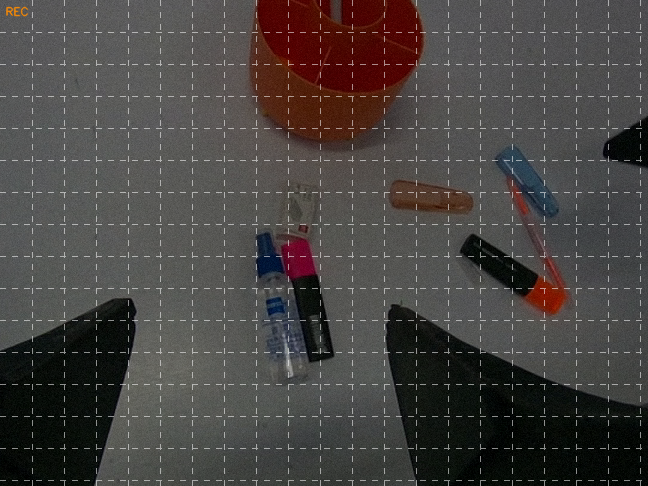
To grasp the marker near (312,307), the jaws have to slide right.
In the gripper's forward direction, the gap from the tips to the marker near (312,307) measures 14.1 cm.
